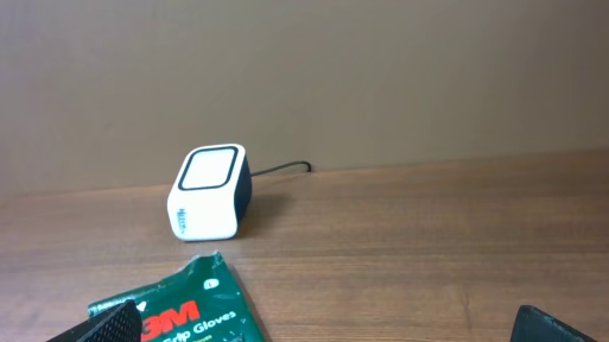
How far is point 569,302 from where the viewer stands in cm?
31.1

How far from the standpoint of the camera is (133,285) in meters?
0.439

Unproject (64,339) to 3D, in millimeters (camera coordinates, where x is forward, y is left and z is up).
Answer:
(74, 45, -32)

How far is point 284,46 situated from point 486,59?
0.287 metres

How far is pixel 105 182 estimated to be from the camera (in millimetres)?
722

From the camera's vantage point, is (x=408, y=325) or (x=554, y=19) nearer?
(x=408, y=325)

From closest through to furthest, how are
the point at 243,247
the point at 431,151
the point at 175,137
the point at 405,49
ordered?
the point at 243,247 < the point at 405,49 < the point at 431,151 < the point at 175,137

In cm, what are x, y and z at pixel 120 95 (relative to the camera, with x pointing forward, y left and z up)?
(64.3, 29.7, 12.2)

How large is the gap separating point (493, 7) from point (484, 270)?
0.349 meters

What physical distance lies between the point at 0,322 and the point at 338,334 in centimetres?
36.4

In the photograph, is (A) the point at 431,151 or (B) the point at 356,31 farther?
(A) the point at 431,151

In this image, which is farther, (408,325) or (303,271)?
(303,271)

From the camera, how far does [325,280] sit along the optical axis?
0.390m

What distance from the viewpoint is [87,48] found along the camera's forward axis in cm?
61.6

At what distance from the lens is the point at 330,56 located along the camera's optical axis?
0.562m

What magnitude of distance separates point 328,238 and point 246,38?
31.6 centimetres

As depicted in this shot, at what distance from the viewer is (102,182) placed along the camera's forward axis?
72.3cm

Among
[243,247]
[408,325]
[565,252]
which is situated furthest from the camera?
[243,247]

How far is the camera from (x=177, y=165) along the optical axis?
2.241ft

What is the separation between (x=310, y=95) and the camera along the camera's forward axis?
23.27 inches

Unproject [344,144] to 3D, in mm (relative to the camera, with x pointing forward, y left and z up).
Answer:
(616, -66, 42)

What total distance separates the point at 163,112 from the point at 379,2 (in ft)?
1.235

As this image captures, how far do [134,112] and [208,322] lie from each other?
0.432 m
